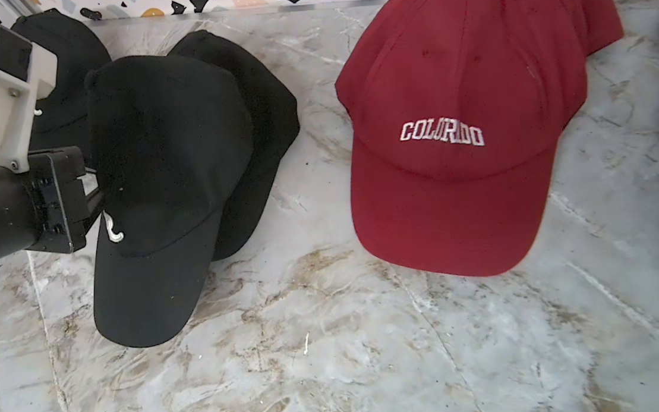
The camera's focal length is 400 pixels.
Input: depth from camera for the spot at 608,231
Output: 15.0 inches.
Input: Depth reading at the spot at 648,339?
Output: 13.7 inches.
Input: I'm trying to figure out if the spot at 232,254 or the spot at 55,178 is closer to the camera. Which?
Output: The spot at 55,178.
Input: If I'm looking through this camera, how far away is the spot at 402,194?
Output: 15.4 inches.
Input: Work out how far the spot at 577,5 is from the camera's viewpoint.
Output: 15.9 inches.
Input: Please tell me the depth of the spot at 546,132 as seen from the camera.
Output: 15.2 inches.
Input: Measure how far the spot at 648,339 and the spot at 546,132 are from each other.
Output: 6.2 inches.
